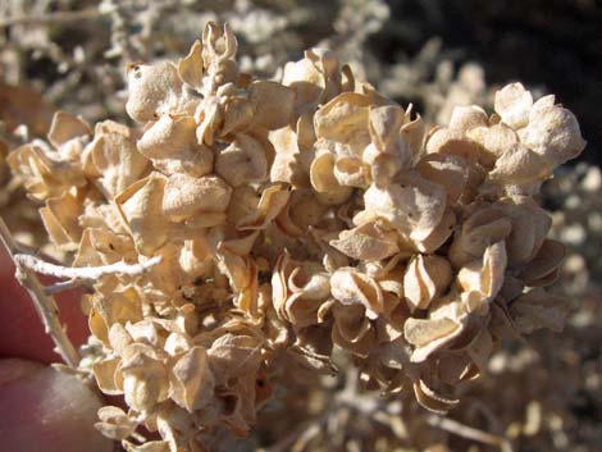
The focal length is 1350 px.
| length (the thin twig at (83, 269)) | 1.7 cm |
